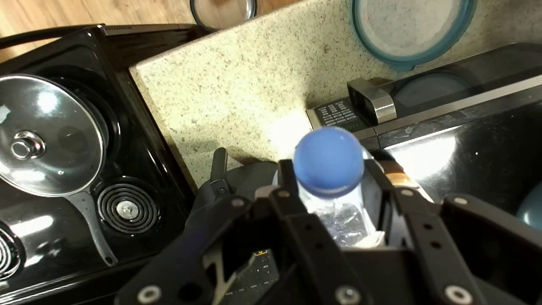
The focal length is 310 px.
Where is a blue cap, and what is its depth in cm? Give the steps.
Pixel: (329, 159)
Edge pixels: (293, 162), (363, 162)
Size in the image = 363 − 293 = 70 px
Real size ≈ 3.4 cm
Distance from the camera = focal length × real size ÷ size in the image = 310 × 3.4 ÷ 70 = 15.1 cm
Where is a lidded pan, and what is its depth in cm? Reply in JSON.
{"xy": [47, 135], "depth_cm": 63.2}
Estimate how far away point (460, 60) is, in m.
0.69
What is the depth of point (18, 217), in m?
0.79
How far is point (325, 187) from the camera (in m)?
0.15
